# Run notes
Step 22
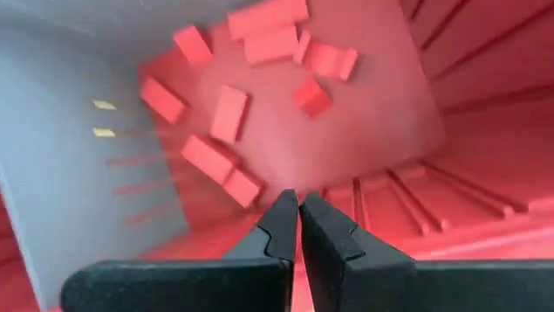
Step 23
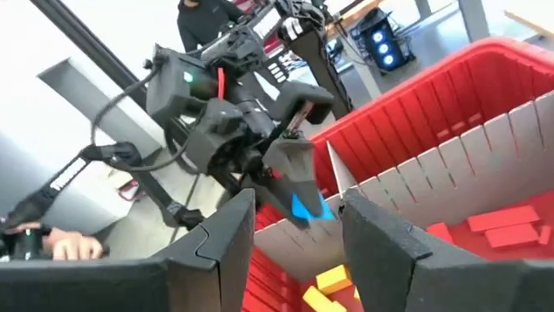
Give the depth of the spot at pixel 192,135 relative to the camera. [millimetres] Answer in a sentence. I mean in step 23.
Relative to the camera, the spot at pixel 192,135 sits at a depth of 293mm.

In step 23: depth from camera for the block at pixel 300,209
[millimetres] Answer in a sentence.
The camera is separated from the block at pixel 300,209 by 285mm.

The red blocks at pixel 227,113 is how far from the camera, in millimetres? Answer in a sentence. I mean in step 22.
The camera sees the red blocks at pixel 227,113 at a depth of 279mm.

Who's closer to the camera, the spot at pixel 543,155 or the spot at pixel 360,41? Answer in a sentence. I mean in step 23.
Of the spot at pixel 360,41 and the spot at pixel 543,155, the one nearer the lens is the spot at pixel 543,155.

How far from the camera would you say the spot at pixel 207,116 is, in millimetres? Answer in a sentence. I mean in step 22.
The distance between the lens and the spot at pixel 207,116 is 294mm.

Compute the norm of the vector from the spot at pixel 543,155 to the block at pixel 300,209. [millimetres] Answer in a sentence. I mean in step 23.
As the crow flies, the spot at pixel 543,155 to the block at pixel 300,209 is 411mm.

